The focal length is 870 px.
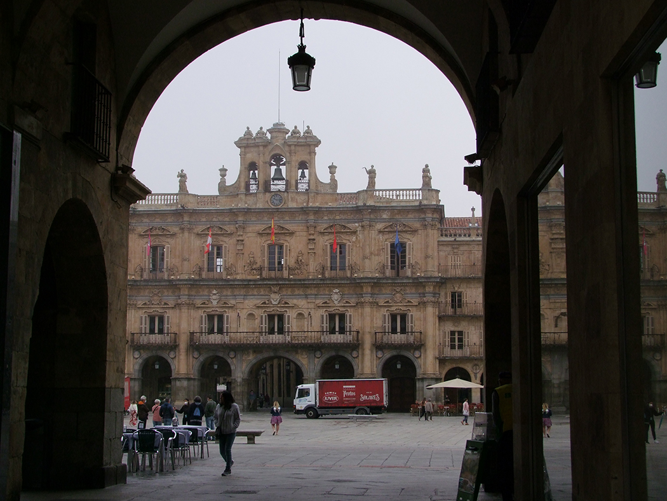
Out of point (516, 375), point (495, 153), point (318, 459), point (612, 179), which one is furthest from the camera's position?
point (318, 459)

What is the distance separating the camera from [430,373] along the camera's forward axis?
50250 millimetres

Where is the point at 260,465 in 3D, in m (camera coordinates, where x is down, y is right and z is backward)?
(3.90, -1.32, -15.70)

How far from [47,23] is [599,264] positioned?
5.90m

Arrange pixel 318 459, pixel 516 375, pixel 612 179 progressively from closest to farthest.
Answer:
1. pixel 612 179
2. pixel 516 375
3. pixel 318 459

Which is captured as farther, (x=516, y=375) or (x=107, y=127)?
(x=107, y=127)

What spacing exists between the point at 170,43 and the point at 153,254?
4289cm

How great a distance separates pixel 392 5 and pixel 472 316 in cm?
4121

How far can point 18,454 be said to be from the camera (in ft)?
26.1

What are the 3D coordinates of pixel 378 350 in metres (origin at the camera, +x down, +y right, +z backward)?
(5.83, 2.63, -50.78)

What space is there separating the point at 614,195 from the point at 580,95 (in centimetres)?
87

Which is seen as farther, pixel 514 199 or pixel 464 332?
pixel 464 332

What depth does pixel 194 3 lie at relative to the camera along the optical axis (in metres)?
11.0

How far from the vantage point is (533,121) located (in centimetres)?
727

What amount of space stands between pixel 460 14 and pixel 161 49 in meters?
3.95

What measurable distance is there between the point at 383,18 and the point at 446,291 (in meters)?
41.3

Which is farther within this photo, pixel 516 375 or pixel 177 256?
pixel 177 256

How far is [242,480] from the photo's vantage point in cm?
1239

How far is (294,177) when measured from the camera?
5341cm

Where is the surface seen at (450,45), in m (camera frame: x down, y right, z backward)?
(-2.65, 1.51, -11.21)

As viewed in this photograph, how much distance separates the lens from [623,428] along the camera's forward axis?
483 cm

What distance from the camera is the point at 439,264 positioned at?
174 feet

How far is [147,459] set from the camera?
57.3 ft
